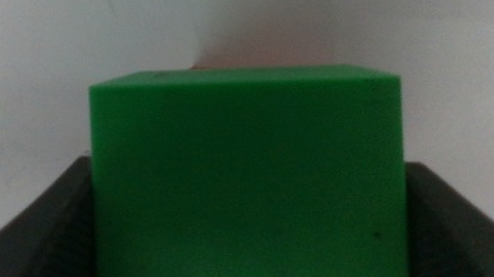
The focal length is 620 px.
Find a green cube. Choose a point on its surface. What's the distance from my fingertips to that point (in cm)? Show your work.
Where the fingertips would meet: pixel (246, 212), depth: about 11.9 cm
Green cube: pixel (249, 157), depth: about 10.8 cm
Ahead = object depth - fingertip depth = 10.8 - 11.9 = -1.1 cm
Right of the fingertips: about 0.0 cm
Down from the fingertips: about -1.2 cm
Total distance = sqrt(ahead^2 + right^2 + down^2) = sqrt((-1.1)^2 + 0.0^2 + (-1.2)^2) = 1.6 cm
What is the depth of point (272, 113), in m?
0.109
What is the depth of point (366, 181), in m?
0.107
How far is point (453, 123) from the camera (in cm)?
21.1
